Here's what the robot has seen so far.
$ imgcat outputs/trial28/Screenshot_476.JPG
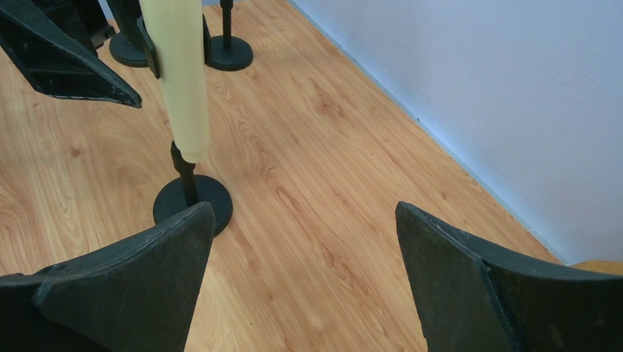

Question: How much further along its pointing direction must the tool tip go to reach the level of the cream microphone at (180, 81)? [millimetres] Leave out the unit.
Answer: 121

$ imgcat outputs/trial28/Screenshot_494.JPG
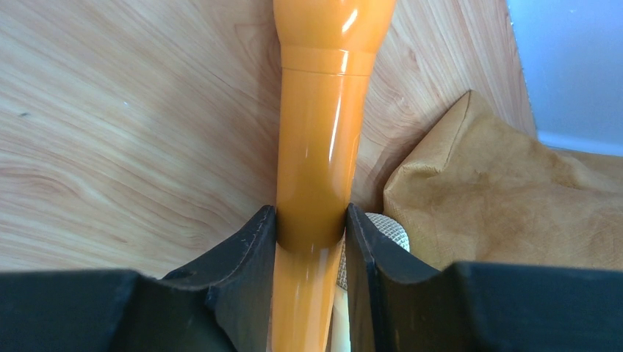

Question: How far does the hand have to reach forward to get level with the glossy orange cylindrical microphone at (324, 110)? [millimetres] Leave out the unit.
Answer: 6

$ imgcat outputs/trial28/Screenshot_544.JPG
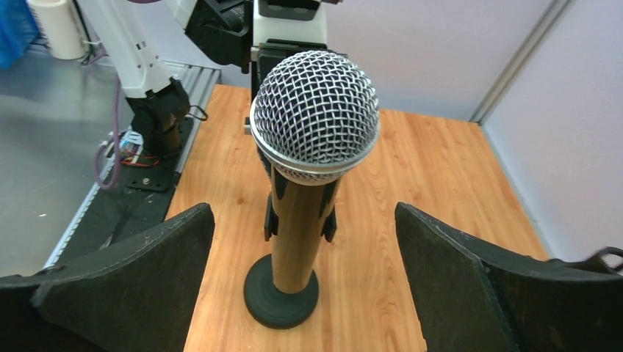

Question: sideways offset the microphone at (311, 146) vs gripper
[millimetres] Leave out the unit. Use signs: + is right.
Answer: 7

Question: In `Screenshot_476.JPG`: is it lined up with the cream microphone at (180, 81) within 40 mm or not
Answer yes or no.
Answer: no

